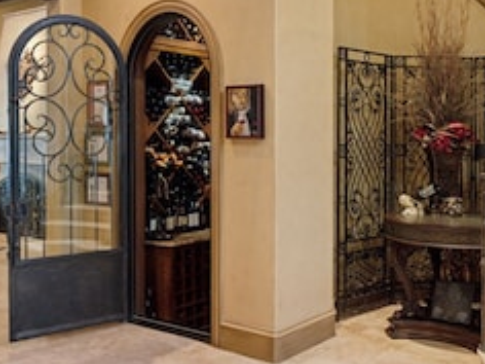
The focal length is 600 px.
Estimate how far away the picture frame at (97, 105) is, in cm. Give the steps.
Endpoints: (98, 80), (98, 125)
Actual size ≈ 35.9 cm
Apparent size = 125 - 80 = 45 px
Distance = focal length * actual size / apparent size = 600 * 35.9 / 45 = 478.7 cm
